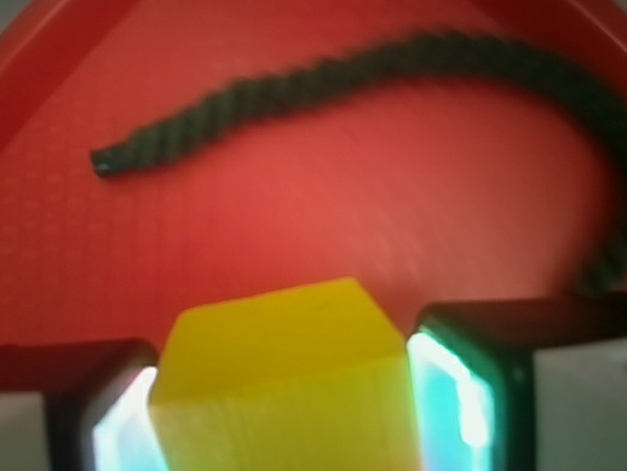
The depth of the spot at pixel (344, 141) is 4.9 inches.
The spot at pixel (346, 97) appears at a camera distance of 4.9 inches.
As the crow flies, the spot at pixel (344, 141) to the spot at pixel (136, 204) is 2.7 inches.
